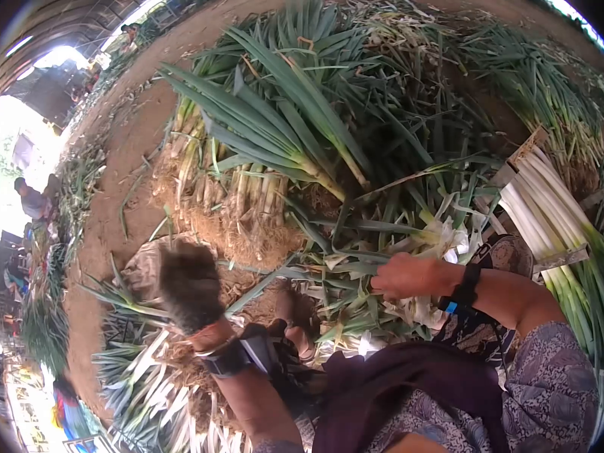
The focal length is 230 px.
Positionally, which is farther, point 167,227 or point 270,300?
point 167,227

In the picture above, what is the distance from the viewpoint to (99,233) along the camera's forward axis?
131.6 centimetres

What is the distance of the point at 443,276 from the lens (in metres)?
0.283

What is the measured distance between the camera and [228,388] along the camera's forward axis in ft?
0.774

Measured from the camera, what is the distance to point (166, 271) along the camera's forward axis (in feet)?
0.823

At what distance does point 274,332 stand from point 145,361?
0.752 metres

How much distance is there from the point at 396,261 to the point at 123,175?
5.839ft

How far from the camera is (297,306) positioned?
2.410ft

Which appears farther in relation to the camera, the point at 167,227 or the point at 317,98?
the point at 167,227

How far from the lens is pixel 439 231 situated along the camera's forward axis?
53.1 centimetres

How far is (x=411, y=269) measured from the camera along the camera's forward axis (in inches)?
12.93

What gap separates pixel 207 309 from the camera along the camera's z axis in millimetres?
248

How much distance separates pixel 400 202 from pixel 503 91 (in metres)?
0.909

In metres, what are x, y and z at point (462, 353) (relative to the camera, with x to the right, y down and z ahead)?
(0.274, 0.213, 0.281)

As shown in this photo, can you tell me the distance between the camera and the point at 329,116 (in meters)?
0.558

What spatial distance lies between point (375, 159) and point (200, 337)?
0.673 meters

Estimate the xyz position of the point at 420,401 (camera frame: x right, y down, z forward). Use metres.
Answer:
(0.134, 0.197, 0.181)

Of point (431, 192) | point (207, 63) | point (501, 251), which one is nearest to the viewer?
point (501, 251)

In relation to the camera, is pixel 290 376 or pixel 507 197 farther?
pixel 507 197

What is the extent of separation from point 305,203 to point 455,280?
0.484 meters

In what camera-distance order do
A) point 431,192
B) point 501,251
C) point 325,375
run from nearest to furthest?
point 501,251 → point 325,375 → point 431,192

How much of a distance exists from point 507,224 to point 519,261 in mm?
495

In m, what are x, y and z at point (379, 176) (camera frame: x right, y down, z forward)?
(0.238, -0.155, 0.675)
